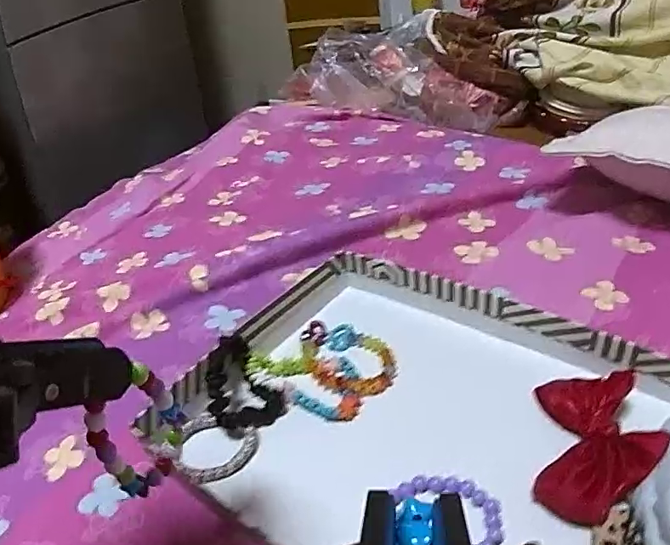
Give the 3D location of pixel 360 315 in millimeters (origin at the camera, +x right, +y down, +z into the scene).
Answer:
(20, 35, 419)

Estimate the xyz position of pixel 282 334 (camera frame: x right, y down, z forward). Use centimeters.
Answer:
(-4.1, 4.8, 40.6)

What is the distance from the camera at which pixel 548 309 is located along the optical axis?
0.40 m

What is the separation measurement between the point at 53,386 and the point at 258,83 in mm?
1735

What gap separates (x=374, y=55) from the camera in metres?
1.01

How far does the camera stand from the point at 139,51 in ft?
4.25

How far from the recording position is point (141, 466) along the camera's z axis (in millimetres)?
325

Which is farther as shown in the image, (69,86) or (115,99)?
(115,99)

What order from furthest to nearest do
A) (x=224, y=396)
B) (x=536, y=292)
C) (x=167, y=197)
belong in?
1. (x=167, y=197)
2. (x=536, y=292)
3. (x=224, y=396)

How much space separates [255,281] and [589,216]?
1.172 ft

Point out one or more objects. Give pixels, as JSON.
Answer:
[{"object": "mixed-bead bracelet", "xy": [122, 439]}]

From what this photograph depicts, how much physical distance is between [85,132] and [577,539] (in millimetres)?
1398

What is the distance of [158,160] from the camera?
1475 mm

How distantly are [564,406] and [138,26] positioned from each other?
142.4 centimetres

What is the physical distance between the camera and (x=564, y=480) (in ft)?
0.81

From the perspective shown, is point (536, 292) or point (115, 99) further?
point (115, 99)

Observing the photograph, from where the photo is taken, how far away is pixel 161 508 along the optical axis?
293 millimetres

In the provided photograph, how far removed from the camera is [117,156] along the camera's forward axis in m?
1.35
